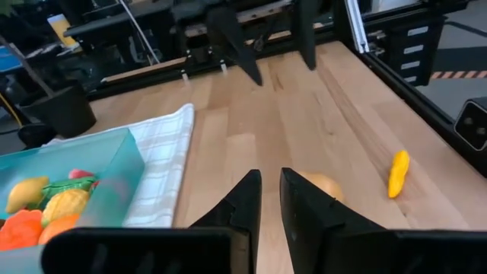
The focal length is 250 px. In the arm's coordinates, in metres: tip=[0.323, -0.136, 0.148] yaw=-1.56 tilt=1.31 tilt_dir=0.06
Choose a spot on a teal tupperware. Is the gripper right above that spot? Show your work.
Teal tupperware: pixel (103, 153)
Spot straight below the gripper: below the image
Offset right in the image ~ -0.266 m
Offset up in the image ~ 0.229 m
Image right, in the arm's axes = (cos(yaw), sin(yaw)) = (cos(-1.56), sin(-1.56)) = (0.011, -1.000)
Image up, in the arm's axes = (-sin(yaw), cos(yaw)) = (1.000, 0.011)
Move = offset right * image right + offset up * image up = -0.266 * (0.011, -1.000) + 0.229 * (1.000, 0.011) = (0.226, 0.269) m
Goal = tip + move = (0.323, -0.136) + (0.226, 0.269) = (0.549, 0.133) m
Length of the move = sqrt(0.226**2 + 0.269**2) = 0.351 m
Lined up (within 0.02 m)? 0.351 >= 0.02, so no
